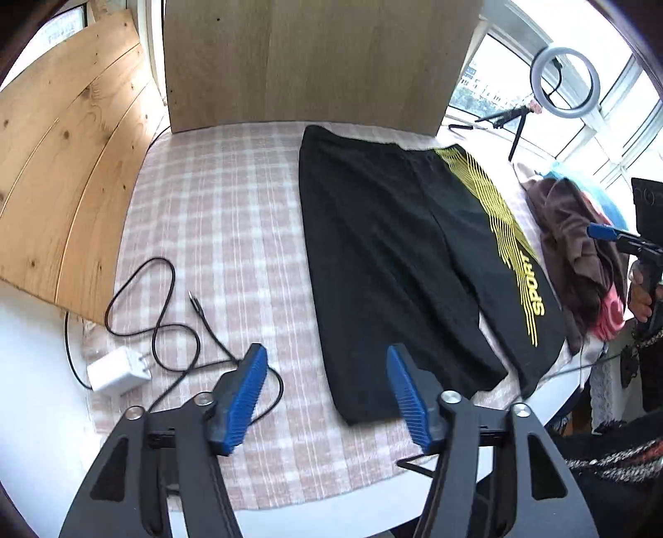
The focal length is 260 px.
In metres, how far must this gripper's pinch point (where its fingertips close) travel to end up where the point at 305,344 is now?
0.113

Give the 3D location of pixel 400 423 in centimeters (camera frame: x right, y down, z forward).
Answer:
(7.4, 14.5, 22.2)

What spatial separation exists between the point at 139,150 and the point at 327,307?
1.174 ft

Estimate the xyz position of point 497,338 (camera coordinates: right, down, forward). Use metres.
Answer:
(0.232, 0.080, 0.287)

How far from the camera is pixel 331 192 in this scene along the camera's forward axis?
0.995 feet

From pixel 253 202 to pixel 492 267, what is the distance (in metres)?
0.347

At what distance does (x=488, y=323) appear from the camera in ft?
0.959

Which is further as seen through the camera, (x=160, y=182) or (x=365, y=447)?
(x=160, y=182)

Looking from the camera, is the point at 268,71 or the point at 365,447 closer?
the point at 365,447

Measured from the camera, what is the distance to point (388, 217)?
30.7 centimetres

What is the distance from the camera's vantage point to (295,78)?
0.322 meters

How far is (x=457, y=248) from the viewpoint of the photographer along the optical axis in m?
0.316

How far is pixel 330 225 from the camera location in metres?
0.287

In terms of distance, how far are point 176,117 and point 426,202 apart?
0.427 metres

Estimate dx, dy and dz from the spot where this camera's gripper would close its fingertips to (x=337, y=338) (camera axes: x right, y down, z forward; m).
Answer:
(0.009, 0.021, 0.109)

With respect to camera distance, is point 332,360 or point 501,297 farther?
point 501,297

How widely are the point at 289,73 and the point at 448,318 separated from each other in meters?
0.432

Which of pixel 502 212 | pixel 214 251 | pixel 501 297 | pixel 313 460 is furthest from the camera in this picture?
pixel 502 212

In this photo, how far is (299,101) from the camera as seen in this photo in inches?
14.14

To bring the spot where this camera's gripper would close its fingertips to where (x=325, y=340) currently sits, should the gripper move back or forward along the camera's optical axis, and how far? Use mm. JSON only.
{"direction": "forward", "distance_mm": 108}

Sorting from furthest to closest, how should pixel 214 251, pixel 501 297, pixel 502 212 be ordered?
pixel 502 212
pixel 501 297
pixel 214 251

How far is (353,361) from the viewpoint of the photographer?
0.761 ft

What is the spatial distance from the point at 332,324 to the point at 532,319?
12.83 inches

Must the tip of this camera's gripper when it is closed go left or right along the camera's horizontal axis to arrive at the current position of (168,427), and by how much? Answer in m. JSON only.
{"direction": "left", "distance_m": 0.050}

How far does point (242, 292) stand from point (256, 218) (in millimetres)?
90

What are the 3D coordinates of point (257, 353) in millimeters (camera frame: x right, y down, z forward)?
(-30, 31, 102)

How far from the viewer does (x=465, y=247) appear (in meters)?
0.323
